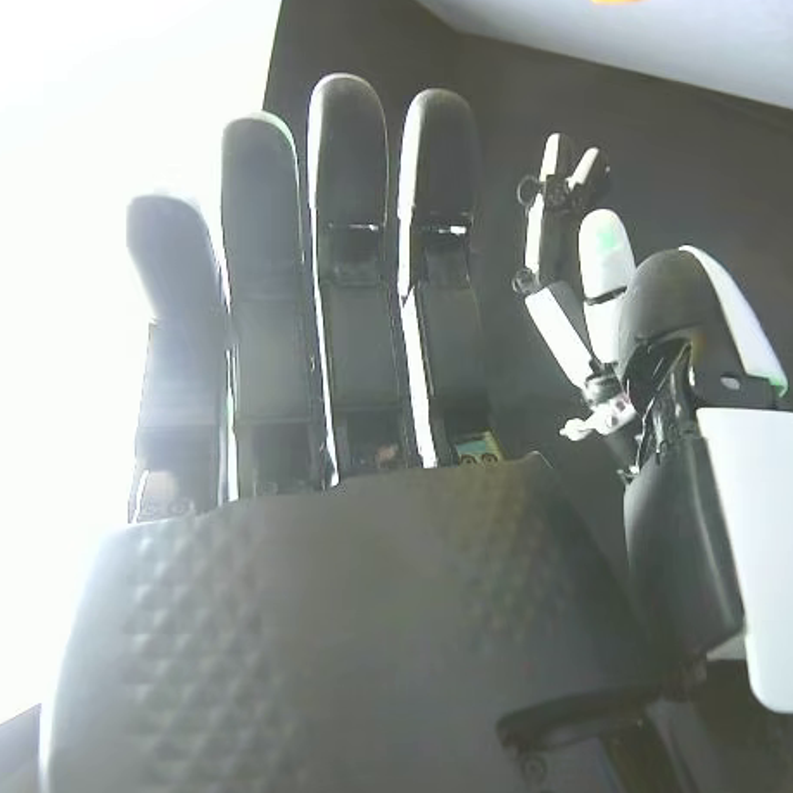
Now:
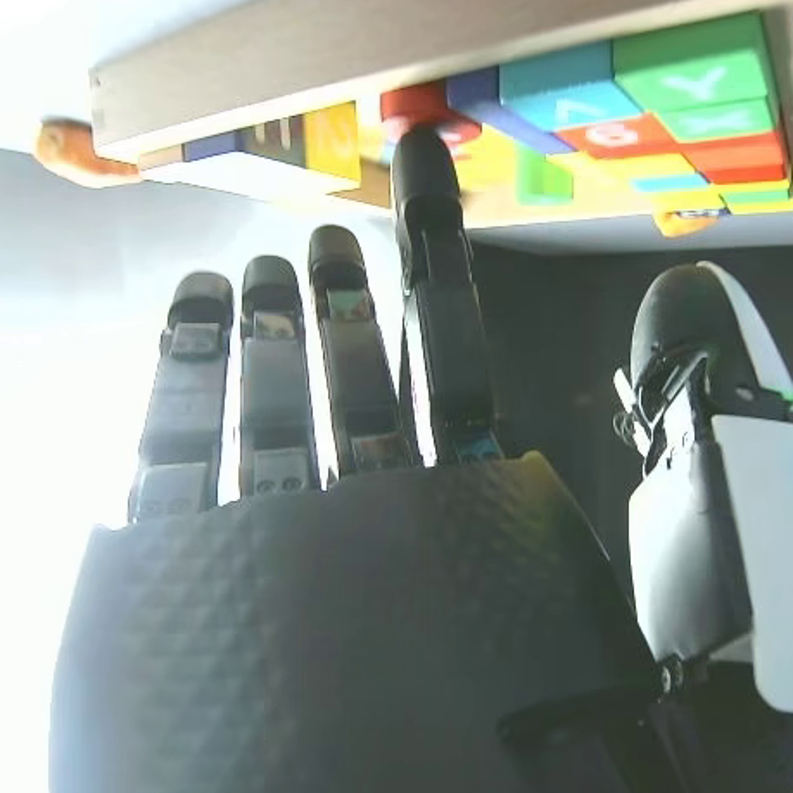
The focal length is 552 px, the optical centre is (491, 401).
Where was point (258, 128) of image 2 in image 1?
out of view
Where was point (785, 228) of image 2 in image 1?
[709, 58]
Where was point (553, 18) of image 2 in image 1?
out of view
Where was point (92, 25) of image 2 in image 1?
out of view
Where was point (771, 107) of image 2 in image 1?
out of view
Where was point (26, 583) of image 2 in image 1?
out of view
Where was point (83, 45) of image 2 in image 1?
out of view
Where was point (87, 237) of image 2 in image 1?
out of view
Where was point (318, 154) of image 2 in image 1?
out of view
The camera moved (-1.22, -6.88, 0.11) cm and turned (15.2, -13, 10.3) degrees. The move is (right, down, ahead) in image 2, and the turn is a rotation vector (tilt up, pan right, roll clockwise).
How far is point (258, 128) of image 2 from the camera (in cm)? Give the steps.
Same point in image 1: out of view, so can't triangulate
Estimated depth ~ 19.4 cm
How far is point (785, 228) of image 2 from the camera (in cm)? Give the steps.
Same point in image 1: (709, 58)
Lens distortion: too large to triangulate
Estimated depth ~ 57.7 cm
